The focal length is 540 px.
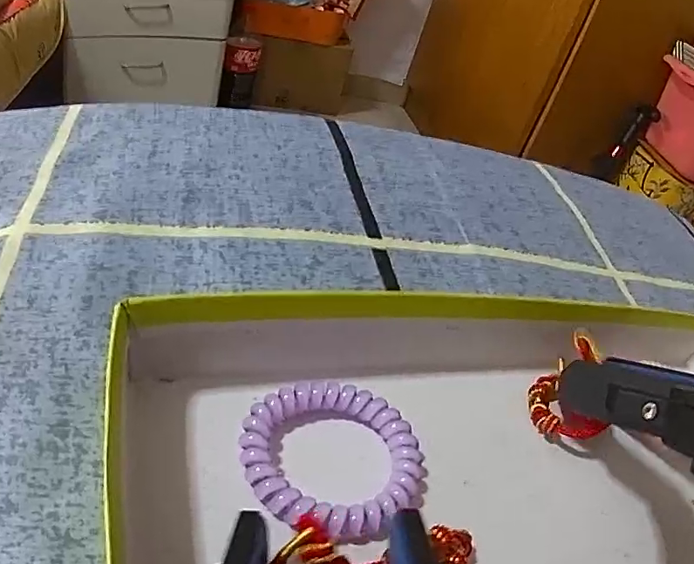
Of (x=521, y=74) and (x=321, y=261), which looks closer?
(x=321, y=261)

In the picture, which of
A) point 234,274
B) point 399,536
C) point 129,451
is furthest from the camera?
point 234,274

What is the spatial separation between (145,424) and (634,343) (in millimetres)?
203

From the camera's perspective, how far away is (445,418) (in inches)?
6.80

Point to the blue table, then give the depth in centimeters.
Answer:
(204, 199), 23.6 centimeters

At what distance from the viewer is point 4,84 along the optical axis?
0.794 m

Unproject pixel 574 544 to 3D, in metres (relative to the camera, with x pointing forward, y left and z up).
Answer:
(0.148, -0.076, -0.082)

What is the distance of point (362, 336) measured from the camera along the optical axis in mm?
170

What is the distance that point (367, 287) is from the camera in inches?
8.59

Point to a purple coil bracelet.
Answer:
[335, 460]

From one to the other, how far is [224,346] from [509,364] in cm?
10.8

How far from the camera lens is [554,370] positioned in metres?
0.207

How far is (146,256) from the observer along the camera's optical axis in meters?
0.198

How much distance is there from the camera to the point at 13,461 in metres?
0.122

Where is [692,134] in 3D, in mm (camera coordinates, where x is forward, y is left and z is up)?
(876, -673, 325)

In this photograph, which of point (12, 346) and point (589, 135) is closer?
point (12, 346)

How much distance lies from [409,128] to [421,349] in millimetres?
1560

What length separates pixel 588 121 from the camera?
1.014 meters

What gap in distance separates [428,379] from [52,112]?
257 mm
